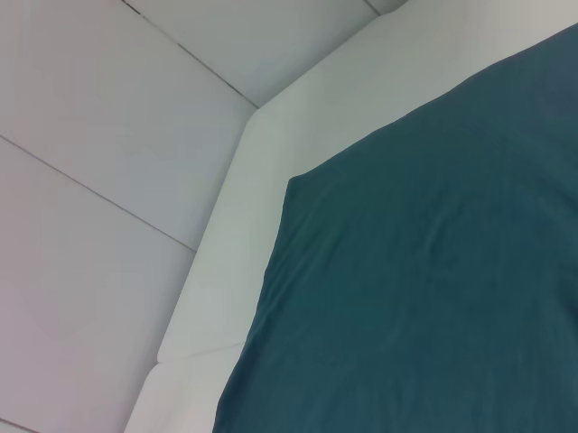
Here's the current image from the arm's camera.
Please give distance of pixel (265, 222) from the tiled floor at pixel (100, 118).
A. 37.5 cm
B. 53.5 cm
A.
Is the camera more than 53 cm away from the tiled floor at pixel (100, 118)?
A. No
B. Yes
B.
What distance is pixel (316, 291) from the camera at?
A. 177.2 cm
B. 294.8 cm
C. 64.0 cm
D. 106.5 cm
C.
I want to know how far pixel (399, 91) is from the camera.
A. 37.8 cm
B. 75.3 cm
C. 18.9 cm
B.
